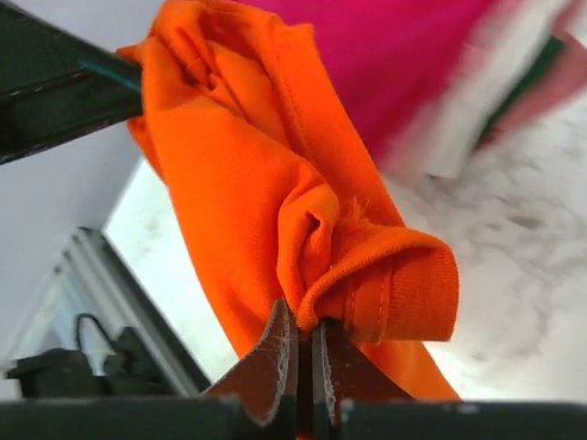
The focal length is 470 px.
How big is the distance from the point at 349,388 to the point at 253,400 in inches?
0.67

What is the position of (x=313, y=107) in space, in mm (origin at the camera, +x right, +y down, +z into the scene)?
(8, -44, 186)

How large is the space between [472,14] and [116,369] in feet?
1.723

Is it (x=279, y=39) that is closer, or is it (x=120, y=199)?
(x=279, y=39)

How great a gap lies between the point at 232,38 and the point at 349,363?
167mm

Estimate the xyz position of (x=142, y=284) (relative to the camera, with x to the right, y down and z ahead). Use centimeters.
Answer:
(-19.0, 8.2, 59.1)

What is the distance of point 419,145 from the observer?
1.164 feet

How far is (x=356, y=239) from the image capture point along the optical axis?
0.451ft

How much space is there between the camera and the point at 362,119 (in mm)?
340

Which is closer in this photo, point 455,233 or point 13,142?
point 13,142

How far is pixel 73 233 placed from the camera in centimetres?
71.9

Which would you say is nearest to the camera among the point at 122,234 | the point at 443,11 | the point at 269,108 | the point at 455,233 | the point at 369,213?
the point at 369,213

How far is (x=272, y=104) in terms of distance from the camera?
0.620 ft

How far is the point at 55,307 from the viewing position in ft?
2.300

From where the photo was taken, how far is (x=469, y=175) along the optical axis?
368 millimetres

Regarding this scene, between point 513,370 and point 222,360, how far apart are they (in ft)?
0.937

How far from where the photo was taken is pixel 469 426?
3.2 cm

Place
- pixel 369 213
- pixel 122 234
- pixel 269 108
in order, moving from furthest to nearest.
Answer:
pixel 122 234 → pixel 269 108 → pixel 369 213

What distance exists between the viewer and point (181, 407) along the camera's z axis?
34 millimetres

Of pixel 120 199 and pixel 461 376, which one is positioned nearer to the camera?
pixel 461 376

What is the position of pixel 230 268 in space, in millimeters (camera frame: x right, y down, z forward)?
(-20, 16, 152)

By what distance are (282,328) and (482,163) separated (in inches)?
11.78

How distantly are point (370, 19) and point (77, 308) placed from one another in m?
0.549
